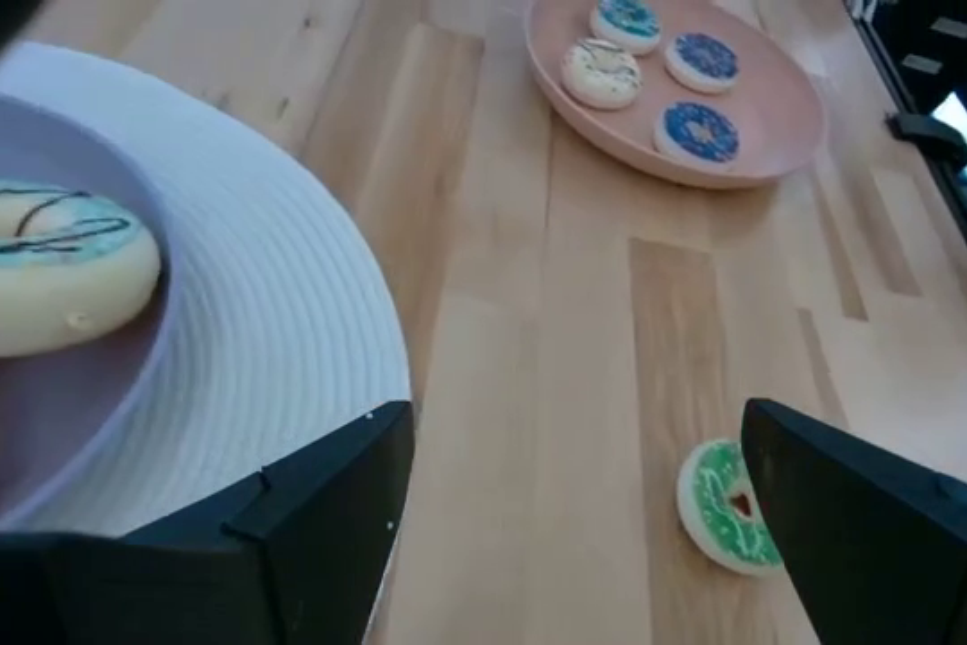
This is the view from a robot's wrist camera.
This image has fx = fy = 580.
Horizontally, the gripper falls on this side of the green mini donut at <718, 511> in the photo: left
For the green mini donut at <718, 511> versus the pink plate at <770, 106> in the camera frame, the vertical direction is down.
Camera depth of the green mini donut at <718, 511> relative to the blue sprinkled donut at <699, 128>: closer.
